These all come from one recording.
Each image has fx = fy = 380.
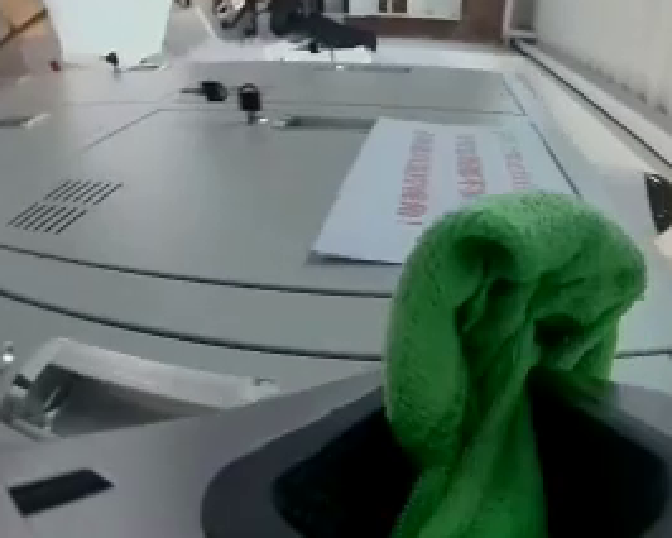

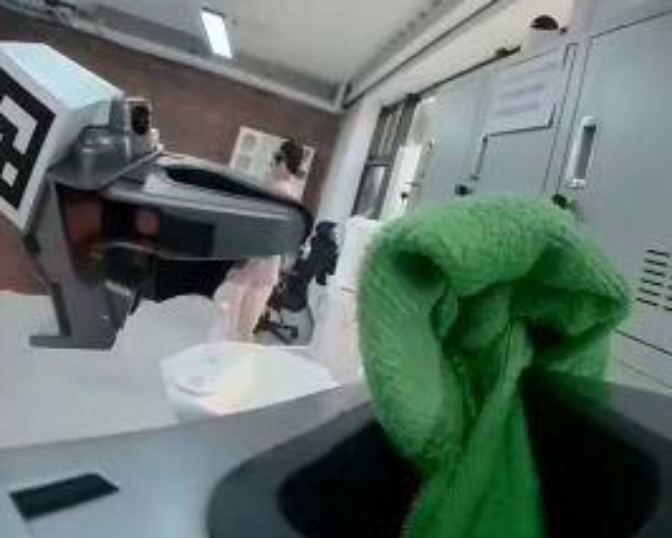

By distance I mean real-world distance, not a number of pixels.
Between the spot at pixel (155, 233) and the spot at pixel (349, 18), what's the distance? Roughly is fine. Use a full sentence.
The distance of the spot at pixel (155, 233) from the spot at pixel (349, 18) is about 352 centimeters.
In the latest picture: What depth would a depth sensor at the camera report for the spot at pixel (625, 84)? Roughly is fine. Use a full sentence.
From the lens, the spot at pixel (625, 84) is about 36 centimeters away.
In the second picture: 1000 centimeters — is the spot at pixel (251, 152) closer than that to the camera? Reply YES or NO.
YES
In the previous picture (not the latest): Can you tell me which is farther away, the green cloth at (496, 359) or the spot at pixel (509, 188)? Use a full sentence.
Of the green cloth at (496, 359) and the spot at pixel (509, 188), the more remote from the camera is the spot at pixel (509, 188).
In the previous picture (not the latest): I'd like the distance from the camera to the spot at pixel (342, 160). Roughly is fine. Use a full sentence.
The depth of the spot at pixel (342, 160) is 29 centimeters.
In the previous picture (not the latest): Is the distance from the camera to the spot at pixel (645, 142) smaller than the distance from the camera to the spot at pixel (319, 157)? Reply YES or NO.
NO
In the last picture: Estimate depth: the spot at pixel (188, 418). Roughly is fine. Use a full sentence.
The picture puts the spot at pixel (188, 418) at a depth of 130 centimeters.
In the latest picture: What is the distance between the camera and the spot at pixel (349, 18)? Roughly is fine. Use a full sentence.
The spot at pixel (349, 18) appears at a camera distance of 299 centimeters.
